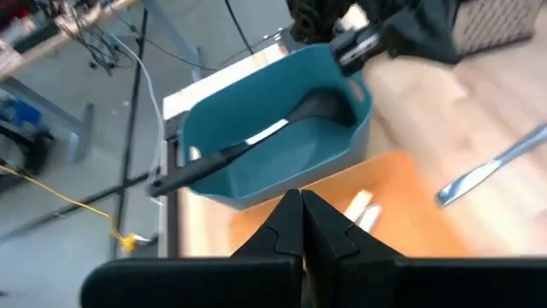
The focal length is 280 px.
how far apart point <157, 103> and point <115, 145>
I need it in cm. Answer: About 46.8 centimetres
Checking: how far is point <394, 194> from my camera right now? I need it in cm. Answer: About 38.8 centimetres
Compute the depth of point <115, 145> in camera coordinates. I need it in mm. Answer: About 2188 millimetres
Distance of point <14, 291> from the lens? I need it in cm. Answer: About 173.7 centimetres
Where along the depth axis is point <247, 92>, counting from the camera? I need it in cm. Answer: About 44.5 centimetres
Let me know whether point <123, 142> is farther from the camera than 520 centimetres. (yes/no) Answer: No
